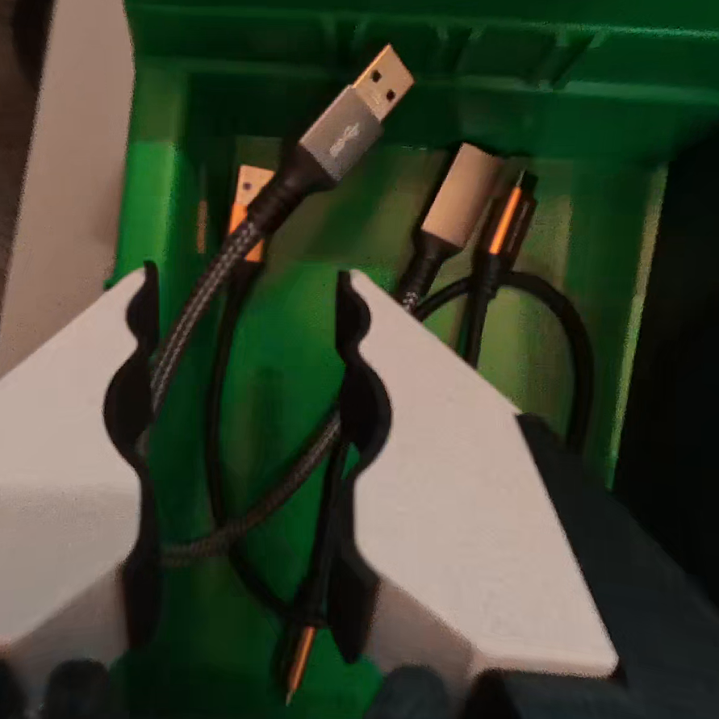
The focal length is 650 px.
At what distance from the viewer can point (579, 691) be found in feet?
0.21

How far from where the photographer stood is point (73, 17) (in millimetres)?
207

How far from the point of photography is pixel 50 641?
2.40 inches

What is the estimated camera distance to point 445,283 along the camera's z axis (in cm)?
21.3

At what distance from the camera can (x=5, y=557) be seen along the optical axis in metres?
0.07

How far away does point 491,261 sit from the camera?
0.20 meters
